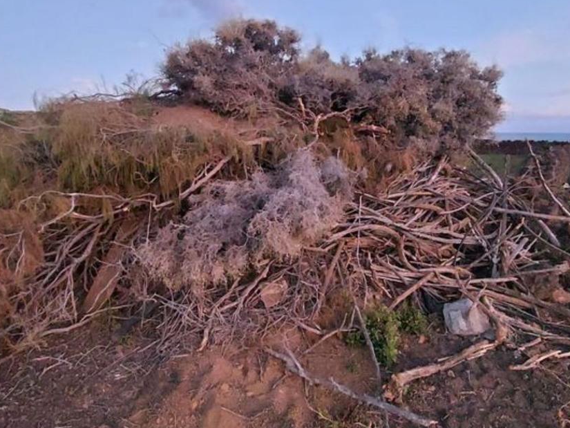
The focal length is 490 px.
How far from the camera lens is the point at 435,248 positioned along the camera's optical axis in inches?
197

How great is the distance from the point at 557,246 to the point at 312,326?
3.03 m

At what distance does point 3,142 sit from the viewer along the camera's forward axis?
4.85 metres

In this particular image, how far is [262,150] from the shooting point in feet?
16.2

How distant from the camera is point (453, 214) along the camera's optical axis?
5.49 m

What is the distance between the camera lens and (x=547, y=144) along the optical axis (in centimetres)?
1105

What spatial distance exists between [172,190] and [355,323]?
2.08 metres

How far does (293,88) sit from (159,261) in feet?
8.57

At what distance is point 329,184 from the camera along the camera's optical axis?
4453mm

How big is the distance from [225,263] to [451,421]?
6.57 ft

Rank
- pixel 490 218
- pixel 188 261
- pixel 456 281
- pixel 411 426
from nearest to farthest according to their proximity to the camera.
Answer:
pixel 411 426, pixel 188 261, pixel 456 281, pixel 490 218

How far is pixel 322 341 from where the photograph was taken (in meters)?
3.96

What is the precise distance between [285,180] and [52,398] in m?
2.48

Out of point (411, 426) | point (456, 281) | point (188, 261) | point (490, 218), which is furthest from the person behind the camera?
point (490, 218)

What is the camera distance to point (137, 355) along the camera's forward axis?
4.03 meters

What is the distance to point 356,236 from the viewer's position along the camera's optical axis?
4.68 metres

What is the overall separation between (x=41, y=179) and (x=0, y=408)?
2.04 m

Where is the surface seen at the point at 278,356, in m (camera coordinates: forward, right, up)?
(3.77, -0.05, -1.10)

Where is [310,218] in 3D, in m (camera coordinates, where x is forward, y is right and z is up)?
(3.85, 0.20, -0.04)

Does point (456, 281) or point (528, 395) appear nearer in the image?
point (528, 395)

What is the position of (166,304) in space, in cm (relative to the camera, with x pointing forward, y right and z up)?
(418, -100, -77)

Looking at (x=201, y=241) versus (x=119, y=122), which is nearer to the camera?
(x=201, y=241)
